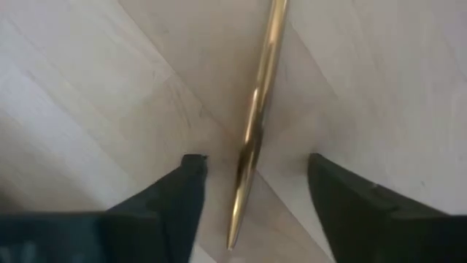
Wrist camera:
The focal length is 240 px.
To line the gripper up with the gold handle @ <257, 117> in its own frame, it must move 3.0 cm up.
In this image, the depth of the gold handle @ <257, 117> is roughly 8.8 cm.
